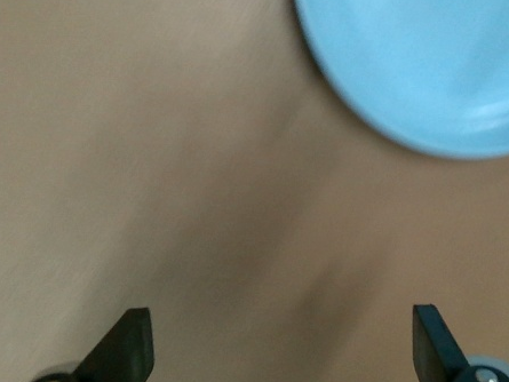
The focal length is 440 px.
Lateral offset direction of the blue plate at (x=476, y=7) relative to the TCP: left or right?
Right
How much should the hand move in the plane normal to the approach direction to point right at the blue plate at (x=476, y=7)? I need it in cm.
Right: 10.0 cm, then up: 12.8 cm
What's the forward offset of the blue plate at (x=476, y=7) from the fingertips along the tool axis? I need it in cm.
Around 8.8 cm
